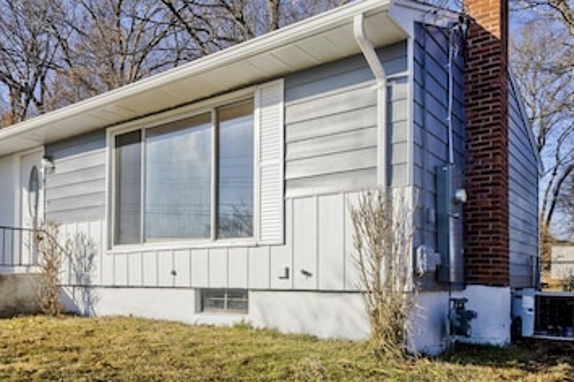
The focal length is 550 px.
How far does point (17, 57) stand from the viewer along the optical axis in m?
20.5

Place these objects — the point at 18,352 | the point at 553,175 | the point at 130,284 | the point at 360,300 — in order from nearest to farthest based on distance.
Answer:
the point at 18,352, the point at 360,300, the point at 130,284, the point at 553,175

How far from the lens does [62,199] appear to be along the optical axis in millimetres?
8388

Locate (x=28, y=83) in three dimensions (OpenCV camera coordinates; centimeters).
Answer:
(-1001, -418, 2080)

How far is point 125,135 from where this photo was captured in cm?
775

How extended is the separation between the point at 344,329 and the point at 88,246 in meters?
4.20

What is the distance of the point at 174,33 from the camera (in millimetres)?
18316

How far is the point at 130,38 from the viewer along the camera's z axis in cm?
1853

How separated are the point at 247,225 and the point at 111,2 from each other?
14.9 meters

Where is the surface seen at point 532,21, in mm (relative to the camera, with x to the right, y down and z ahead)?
(6968, -4823, 17016)

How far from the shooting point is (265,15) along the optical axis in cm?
1820

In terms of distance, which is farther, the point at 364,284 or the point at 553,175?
the point at 553,175

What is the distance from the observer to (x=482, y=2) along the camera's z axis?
6.92m

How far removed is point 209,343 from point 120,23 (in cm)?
1592

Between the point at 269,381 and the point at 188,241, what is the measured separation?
3.08 m

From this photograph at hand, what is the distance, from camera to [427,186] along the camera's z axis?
5.84 m

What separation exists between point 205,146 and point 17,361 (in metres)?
3.48

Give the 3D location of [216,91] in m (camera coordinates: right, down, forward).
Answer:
(-0.87, -1.20, 6.73)

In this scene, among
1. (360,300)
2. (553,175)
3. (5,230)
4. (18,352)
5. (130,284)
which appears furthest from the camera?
(553,175)

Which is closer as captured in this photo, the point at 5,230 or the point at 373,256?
the point at 373,256

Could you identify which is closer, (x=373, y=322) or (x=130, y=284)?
(x=373, y=322)

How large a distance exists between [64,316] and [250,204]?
3.37 meters

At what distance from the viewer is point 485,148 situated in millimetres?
6773
